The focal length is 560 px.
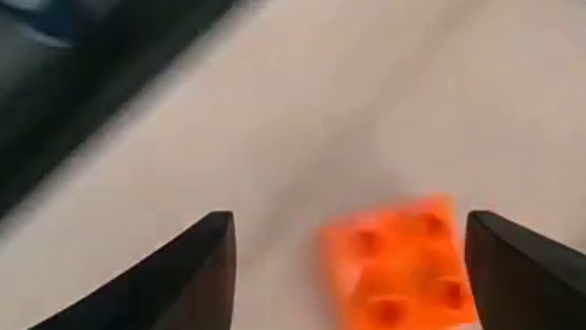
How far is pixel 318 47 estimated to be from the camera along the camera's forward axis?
16.9 cm

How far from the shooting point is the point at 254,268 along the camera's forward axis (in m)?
0.152

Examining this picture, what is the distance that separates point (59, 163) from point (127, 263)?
33mm

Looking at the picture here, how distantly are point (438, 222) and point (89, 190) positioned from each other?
0.302 ft

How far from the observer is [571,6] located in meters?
0.184

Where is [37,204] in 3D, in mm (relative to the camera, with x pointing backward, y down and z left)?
(-149, 10, 67)

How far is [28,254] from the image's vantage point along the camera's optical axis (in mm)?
146

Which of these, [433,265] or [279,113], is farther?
[279,113]

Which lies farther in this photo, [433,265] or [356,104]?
[356,104]

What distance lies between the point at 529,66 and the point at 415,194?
59 millimetres

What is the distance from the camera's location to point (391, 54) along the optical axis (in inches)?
6.75

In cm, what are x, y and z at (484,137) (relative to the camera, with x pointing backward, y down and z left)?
(-16.9, -0.8, -5.8)

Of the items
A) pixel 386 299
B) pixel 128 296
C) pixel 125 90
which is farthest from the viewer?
pixel 125 90

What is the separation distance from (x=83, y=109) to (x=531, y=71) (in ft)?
0.447

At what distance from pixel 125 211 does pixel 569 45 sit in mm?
148

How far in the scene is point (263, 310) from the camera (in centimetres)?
15.0

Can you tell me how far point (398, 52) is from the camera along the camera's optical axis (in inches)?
6.77

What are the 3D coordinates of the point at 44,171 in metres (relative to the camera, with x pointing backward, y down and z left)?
(-0.151, 0.002, 0.066)

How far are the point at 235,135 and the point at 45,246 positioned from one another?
5.7 centimetres

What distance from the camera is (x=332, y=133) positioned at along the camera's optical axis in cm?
16.3

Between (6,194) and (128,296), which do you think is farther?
(6,194)

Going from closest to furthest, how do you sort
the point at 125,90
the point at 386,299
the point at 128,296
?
the point at 128,296, the point at 386,299, the point at 125,90

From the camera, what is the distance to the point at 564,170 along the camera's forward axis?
0.170m
